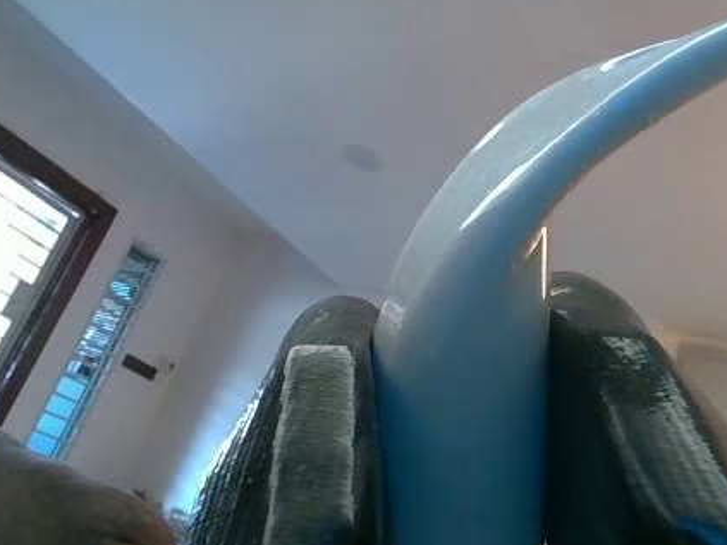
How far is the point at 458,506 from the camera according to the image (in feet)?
0.26

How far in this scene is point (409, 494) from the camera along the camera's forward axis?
0.08m

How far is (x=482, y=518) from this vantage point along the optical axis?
7.9 centimetres

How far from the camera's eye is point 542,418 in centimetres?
7.4

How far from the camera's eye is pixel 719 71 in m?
0.07

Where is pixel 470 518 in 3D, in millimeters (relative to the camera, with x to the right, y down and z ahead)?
(12, 28, 79)

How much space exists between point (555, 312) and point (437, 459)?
0.82 inches

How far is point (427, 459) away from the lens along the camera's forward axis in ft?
0.25

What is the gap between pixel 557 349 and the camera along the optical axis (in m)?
0.07

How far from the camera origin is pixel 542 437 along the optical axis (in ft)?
0.25

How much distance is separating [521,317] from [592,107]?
0.071 feet

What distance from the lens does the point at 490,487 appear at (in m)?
0.08

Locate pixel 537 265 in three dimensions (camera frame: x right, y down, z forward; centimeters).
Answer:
(1.8, -0.1, 7.3)

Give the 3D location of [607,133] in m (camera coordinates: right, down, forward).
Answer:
(0.023, -0.013, 0.068)
